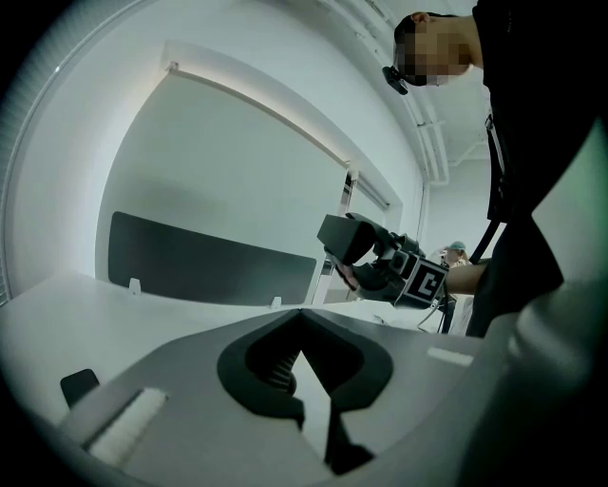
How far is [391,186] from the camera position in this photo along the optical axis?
1.168 m

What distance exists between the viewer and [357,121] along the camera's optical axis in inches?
31.07

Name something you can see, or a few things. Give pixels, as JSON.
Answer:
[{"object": "glasses case", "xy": [344, 237]}]

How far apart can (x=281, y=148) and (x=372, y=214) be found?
107.4 centimetres

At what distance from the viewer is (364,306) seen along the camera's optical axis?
88.8 centimetres

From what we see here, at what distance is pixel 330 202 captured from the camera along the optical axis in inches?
37.00

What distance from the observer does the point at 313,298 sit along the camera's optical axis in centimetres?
109.7

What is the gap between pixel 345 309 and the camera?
0.776 m

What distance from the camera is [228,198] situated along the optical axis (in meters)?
0.577

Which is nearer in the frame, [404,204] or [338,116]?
[338,116]

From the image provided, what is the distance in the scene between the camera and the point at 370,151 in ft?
2.957

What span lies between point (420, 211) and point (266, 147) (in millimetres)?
2587

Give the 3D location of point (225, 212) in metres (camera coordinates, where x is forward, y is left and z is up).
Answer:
(0.581, 0.345, 0.133)

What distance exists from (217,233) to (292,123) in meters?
0.730

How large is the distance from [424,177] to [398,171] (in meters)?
1.551

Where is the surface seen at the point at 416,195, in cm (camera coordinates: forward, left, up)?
(178.7, -170.5, 71.5)

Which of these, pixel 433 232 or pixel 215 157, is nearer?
pixel 215 157

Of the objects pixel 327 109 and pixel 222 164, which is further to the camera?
pixel 327 109
